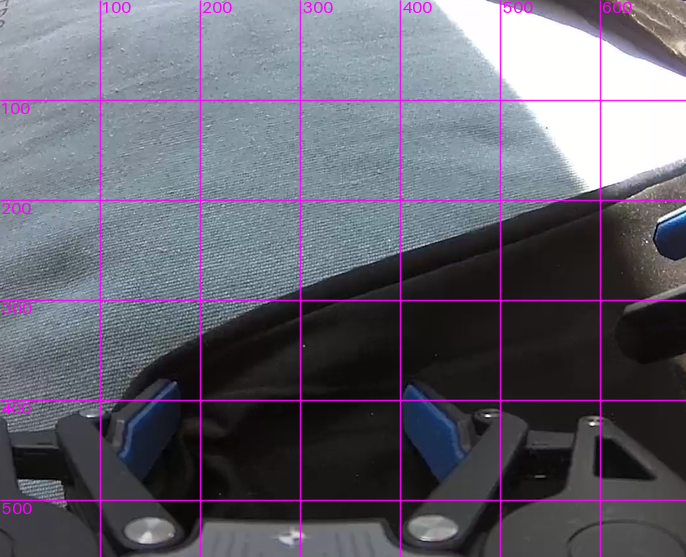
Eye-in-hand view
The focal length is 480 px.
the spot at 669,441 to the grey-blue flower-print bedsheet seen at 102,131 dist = 0.291 m
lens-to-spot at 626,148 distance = 0.238 m
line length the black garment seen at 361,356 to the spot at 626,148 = 0.204 m
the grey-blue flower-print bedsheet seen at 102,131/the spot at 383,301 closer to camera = the spot at 383,301
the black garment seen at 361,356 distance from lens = 0.161 m
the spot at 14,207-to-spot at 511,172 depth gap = 0.040 m
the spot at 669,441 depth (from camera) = 0.165 m
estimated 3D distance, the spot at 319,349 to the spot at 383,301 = 0.029 m
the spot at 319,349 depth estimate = 0.159 m
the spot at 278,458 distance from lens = 0.146 m
